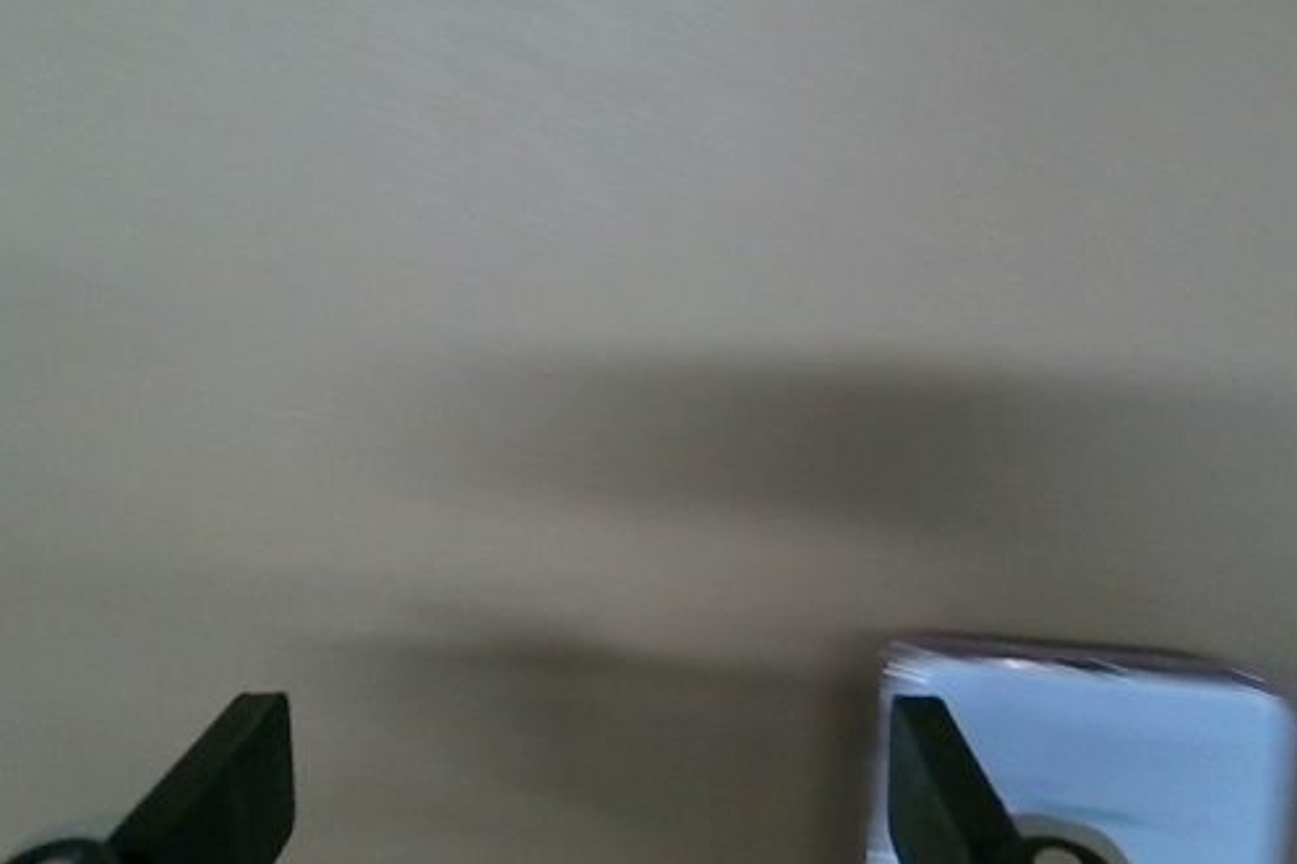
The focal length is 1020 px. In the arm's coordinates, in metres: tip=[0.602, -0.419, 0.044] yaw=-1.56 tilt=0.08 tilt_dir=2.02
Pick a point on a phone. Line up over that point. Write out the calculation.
Phone: pixel (1149, 755)
Going straight down, the gripper lands at: (626, 592)
Offset right in the picture: about 0.105 m
Offset up in the picture: about -0.028 m
Picture right, in the arm's axes = (cos(yaw), sin(yaw)) = (cos(-1.56), sin(-1.56)) = (0.011, -1.000)
Picture up, in the arm's axes = (-sin(yaw), cos(yaw)) = (1.000, 0.011)
Move = offset right * picture right + offset up * picture up = 0.105 * (0.011, -1.000) + (-0.028) * (1.000, 0.011) = (-0.027, -0.105) m
New position = tip + move = (0.602, -0.419) + (-0.027, -0.105) = (0.575, -0.524) m
Length of the move = sqrt((-0.027)^2 + (-0.105)^2) = 0.108 m
Lined up already (within 0.02 m)? 0.108 >= 0.02, so no
